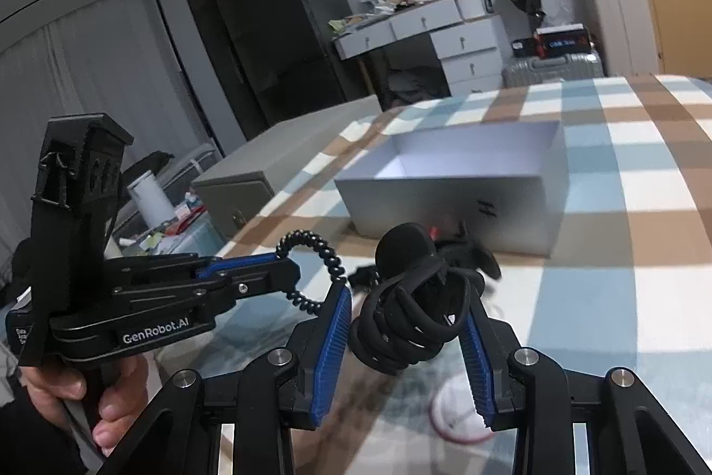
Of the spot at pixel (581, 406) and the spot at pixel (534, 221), the spot at pixel (534, 221) is lower.
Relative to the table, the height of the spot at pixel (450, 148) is 4.2 centimetres.
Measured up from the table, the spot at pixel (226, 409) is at 10.6 centimetres.
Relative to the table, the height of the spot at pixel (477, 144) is 4.4 centimetres.
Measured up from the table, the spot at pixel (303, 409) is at 10.1 centimetres.
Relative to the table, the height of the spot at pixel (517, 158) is 2.9 centimetres.
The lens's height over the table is 16.1 centimetres.
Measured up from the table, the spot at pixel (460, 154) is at 3.4 centimetres.
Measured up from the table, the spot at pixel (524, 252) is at 0.0 centimetres.
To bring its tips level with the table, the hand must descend 6.9 centimetres.
